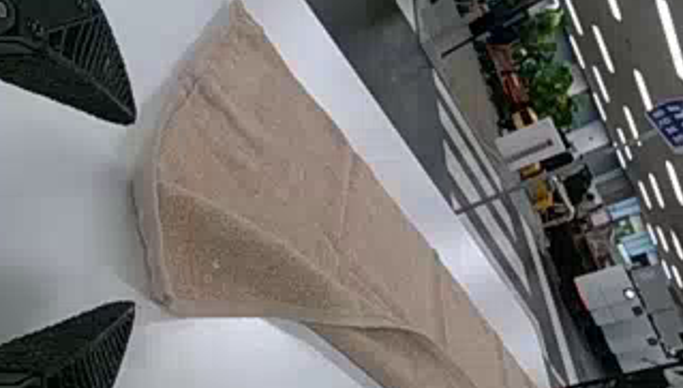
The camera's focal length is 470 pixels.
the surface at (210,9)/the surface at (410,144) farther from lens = the surface at (410,144)
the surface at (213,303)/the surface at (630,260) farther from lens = the surface at (630,260)
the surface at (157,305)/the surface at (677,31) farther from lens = the surface at (677,31)
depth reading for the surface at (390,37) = 5.19 m
